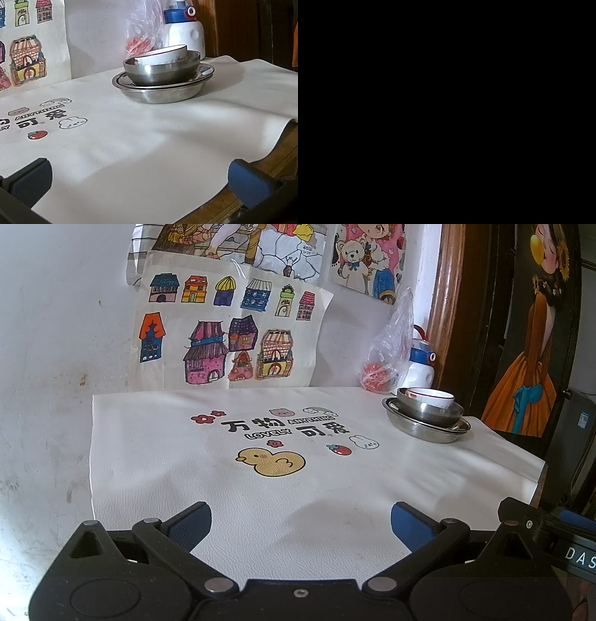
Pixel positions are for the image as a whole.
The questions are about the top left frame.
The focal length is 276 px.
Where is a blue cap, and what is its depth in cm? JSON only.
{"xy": [174, 16], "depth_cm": 65.0}
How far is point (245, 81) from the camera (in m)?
0.485
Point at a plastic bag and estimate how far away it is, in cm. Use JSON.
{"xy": [146, 14], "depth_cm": 62.3}
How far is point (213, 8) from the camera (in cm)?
69.6
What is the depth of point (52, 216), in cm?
19.9
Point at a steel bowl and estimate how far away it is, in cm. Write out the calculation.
Pixel: (162, 69)
Edge pixels: (127, 74), (198, 65)
Span in pixels = sqrt((198 - 127)^2 + (74 - 65)^2) = 72 px
True span ≈ 11.6 cm
Distance from the camera = focal length * true span / span in pixels = 276 * 11.6 / 72 = 44.5 cm
